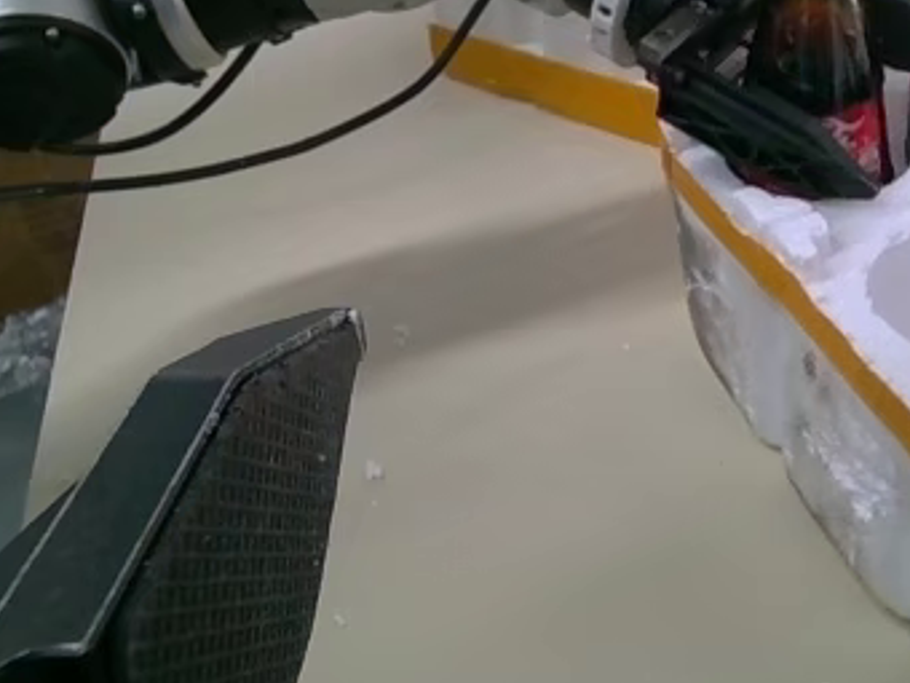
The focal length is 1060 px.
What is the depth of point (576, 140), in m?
0.589
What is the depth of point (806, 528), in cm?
37.3
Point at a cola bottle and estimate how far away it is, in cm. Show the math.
Pixel: (809, 57)
Opposite edges: (754, 38), (863, 26)
Size in the image = √((863 − 754)² + (38 − 26)²) = 110 px
Actual size ≈ 3.5 cm
Depth = focal length × actual size / size in the image = 1060 × 3.5 / 110 = 33.7 cm
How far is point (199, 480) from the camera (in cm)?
6.7
